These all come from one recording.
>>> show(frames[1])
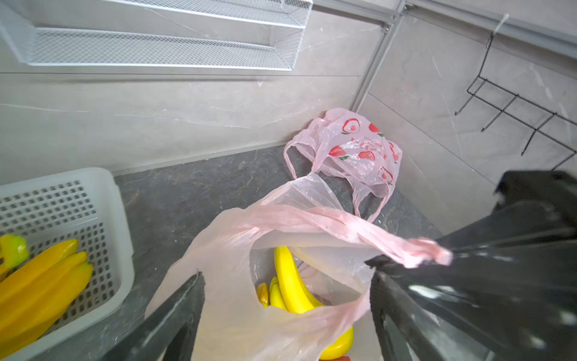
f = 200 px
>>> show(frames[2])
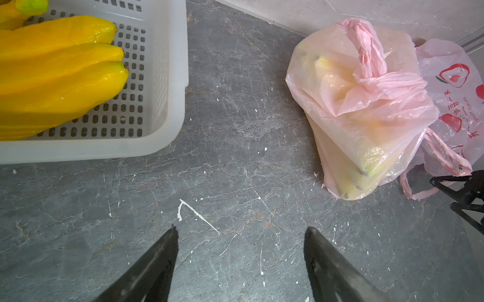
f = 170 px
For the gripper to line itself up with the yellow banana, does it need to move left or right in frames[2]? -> left
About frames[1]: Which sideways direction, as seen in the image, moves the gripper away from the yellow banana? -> right
